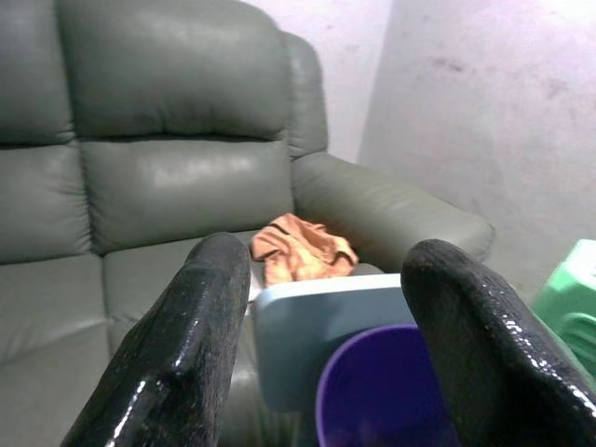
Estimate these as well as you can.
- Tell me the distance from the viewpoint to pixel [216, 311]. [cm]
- ~6.8cm
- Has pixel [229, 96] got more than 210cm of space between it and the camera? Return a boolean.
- False
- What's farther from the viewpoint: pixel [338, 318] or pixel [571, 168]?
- Pixel [571, 168]
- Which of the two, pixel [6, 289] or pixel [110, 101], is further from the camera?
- Pixel [110, 101]
